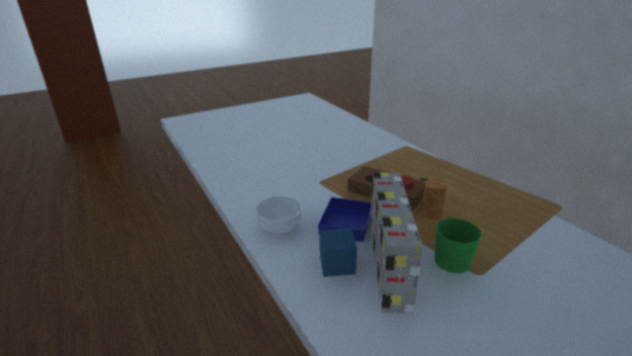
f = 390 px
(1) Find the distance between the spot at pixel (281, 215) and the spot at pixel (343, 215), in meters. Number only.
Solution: 0.116
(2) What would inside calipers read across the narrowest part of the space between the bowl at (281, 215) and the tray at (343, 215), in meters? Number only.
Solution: 0.034
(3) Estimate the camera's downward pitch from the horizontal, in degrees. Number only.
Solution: 29
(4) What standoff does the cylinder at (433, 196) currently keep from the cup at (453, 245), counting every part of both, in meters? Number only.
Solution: 0.085
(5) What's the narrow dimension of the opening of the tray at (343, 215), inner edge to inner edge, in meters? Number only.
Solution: 0.078
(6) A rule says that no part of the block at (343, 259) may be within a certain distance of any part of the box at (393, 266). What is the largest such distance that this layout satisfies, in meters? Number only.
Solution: 0.031
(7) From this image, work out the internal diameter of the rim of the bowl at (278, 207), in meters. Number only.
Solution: 0.080
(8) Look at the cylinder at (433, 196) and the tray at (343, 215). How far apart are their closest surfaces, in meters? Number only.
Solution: 0.093
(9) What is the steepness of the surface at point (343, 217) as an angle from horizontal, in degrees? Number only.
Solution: 0
